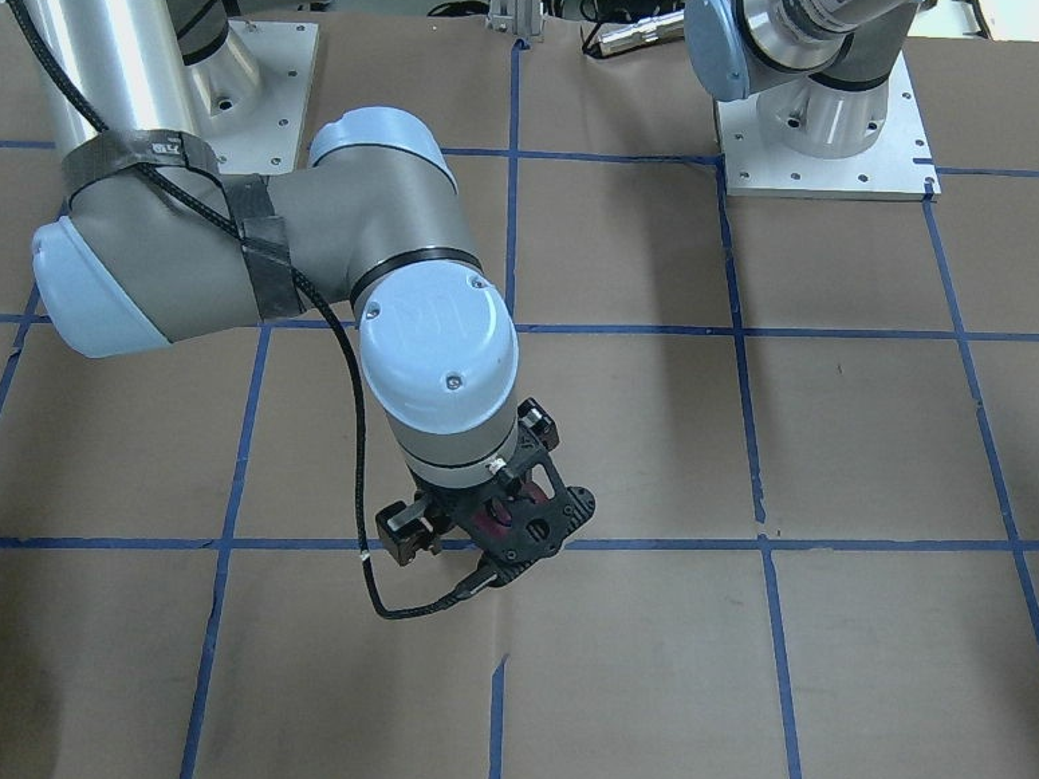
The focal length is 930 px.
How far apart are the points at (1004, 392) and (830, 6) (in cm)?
42.6
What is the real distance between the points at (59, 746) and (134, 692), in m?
0.065
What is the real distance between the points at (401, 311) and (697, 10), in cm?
61.2
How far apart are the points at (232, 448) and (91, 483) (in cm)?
12.7
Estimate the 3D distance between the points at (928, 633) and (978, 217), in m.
0.514
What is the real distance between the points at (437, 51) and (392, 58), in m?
0.057
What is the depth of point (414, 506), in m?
0.647
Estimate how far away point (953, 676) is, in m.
0.812
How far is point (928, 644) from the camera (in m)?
0.828
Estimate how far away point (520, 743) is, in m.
0.768
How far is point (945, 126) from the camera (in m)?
1.150
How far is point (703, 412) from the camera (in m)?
0.933
